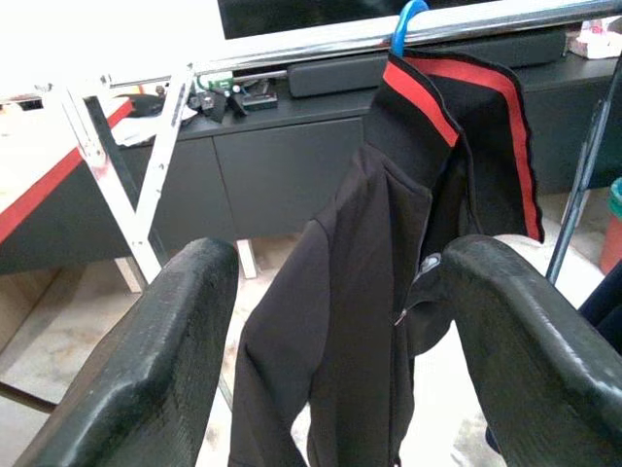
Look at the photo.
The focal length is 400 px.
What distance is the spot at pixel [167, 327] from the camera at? 0.062 m, roughly.
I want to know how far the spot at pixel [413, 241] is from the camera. The spot at pixel [413, 241] sits about 0.296 m away.
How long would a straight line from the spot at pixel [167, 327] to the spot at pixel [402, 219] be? Approximately 0.249 m.
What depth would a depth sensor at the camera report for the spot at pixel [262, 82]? Roughly 1.154 m from the viewpoint.
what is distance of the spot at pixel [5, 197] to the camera The camera is 0.430 m from the spot at pixel [5, 197].
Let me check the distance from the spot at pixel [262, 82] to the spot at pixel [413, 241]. Approximately 0.992 m.
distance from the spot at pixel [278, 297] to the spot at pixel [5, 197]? My estimate is 0.362 m.
